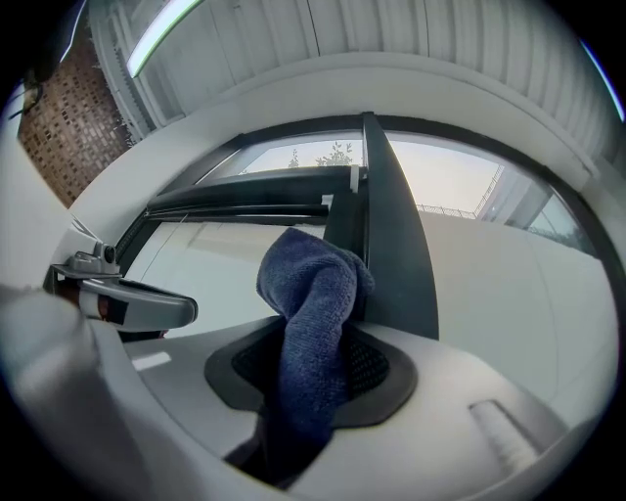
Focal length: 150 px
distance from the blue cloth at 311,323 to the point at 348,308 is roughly 0.025 m
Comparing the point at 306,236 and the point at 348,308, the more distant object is the point at 306,236.
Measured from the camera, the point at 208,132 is 0.702 m away.
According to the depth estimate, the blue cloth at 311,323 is 0.077 m from the camera.
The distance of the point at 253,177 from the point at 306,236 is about 0.198 m.
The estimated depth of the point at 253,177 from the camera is 0.241 m.
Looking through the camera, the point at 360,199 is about 0.184 m away.
